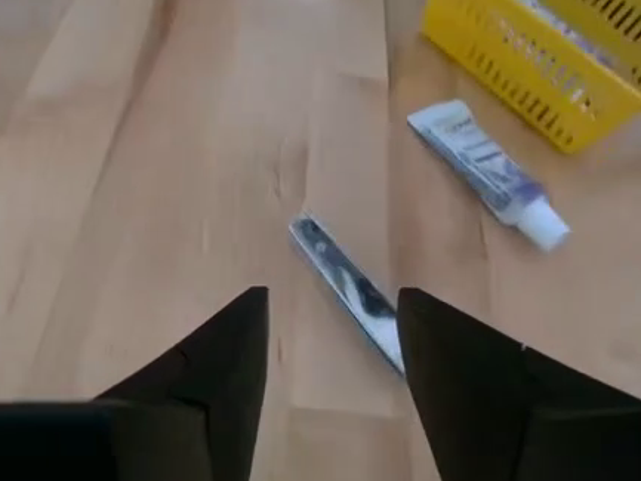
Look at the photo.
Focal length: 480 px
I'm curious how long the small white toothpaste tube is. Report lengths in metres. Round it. 0.10 m
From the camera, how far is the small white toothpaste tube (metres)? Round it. 0.23 m
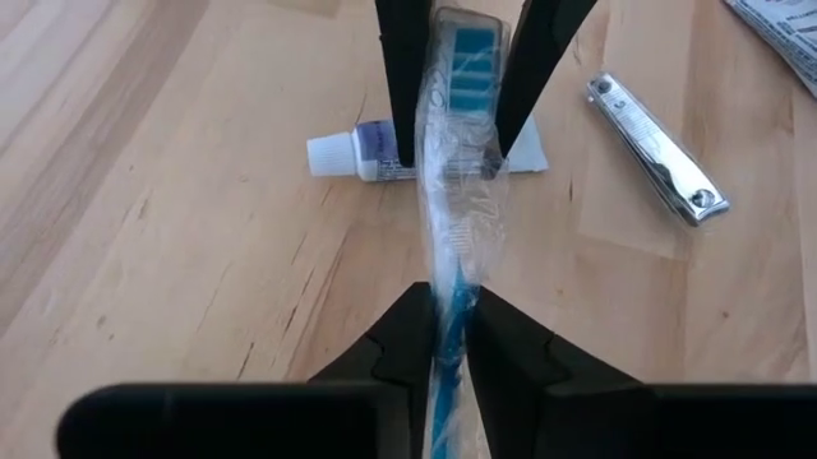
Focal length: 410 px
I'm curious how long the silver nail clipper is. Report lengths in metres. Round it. 0.08 m
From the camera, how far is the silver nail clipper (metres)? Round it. 0.16 m
